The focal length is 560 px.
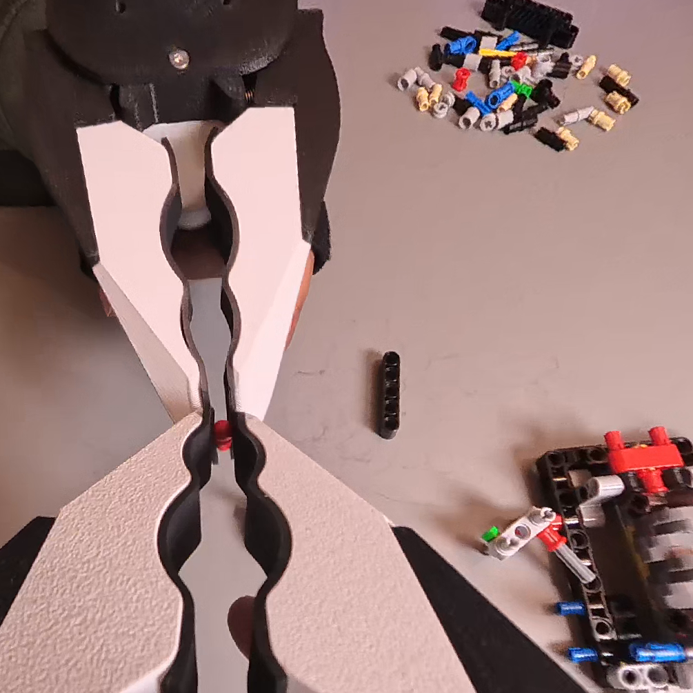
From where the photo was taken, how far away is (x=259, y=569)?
8.18 inches

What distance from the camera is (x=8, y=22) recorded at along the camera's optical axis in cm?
25.2

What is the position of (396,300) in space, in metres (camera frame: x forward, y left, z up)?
(0.286, -0.020, 0.017)

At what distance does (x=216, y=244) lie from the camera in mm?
222

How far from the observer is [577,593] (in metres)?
0.213

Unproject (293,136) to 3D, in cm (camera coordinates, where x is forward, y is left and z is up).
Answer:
(17.8, 1.8, 5.8)

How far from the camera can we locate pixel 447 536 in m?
0.224

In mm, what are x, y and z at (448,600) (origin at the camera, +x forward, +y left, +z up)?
(79, -14, -37)

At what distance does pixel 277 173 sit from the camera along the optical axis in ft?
0.568

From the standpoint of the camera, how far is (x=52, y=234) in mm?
294

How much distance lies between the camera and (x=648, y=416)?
0.263 m

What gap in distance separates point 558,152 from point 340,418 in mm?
189

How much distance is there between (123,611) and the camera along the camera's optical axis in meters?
0.067
